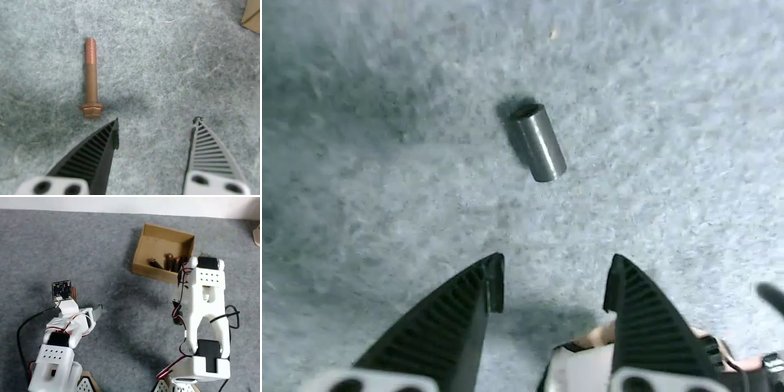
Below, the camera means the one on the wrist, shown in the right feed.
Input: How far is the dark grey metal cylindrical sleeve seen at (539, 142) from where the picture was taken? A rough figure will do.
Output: 0.17 metres
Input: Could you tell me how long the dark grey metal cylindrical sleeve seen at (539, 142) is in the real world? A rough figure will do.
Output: 0.04 metres
